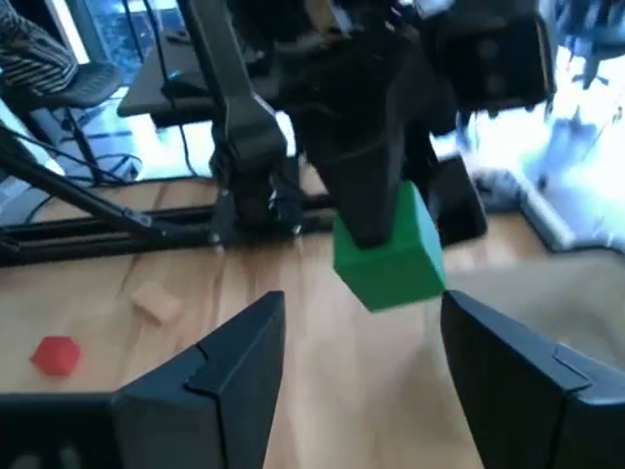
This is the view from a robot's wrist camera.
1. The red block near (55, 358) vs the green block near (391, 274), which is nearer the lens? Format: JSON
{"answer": "green block"}
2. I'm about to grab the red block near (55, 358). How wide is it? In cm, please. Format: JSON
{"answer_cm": 3.9}
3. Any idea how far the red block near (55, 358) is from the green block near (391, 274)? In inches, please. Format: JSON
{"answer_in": 16.2}
